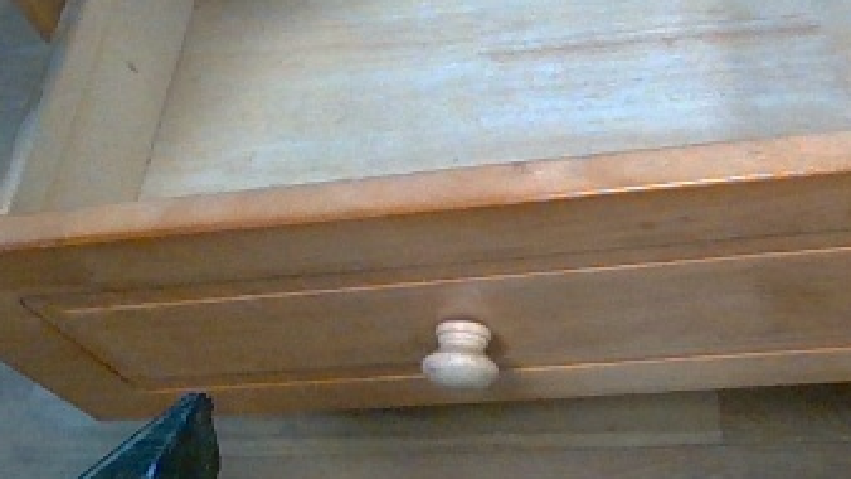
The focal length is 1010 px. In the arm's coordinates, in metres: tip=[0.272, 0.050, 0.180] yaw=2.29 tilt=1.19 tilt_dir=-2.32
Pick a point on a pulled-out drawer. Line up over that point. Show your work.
Pulled-out drawer: pixel (472, 197)
Spot straight below the gripper: below the image
Error right in the image: about -0.051 m
Error up in the image: about 0.119 m
Image right, in the arm's axes = (cos(yaw), sin(yaw)) = (cos(2.29), sin(2.29)) = (-0.659, 0.752)
Image up, in the arm's axes = (-sin(yaw), cos(yaw)) = (-0.752, -0.659)
Move = error right * image right + error up * image up = -0.051 * (-0.659, 0.752) + 0.119 * (-0.752, -0.659) = (-0.056, -0.117) m
New position = tip + move = (0.272, 0.050) + (-0.056, -0.117) = (0.216, -0.067) m
Distance to move = sqrt((-0.056)^2 + (-0.117)^2) = 0.130 m
Already lined up (within 0.02 m)? 0.130 >= 0.02, so no
